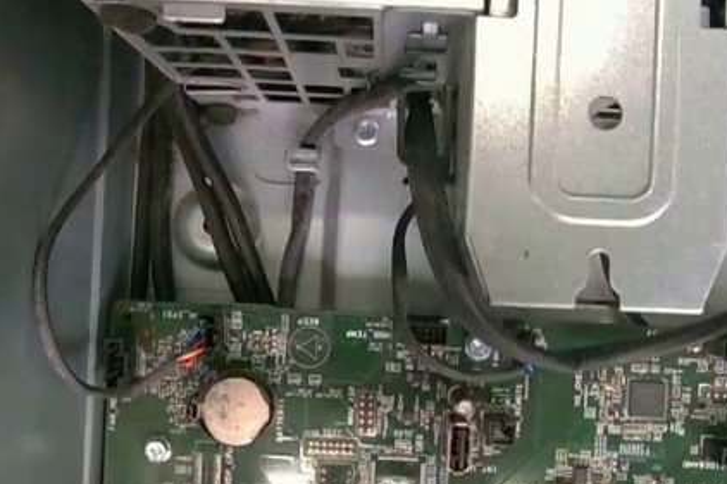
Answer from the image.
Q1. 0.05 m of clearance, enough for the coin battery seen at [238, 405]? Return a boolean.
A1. true

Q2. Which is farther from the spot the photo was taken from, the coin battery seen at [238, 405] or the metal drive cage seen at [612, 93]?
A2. coin battery

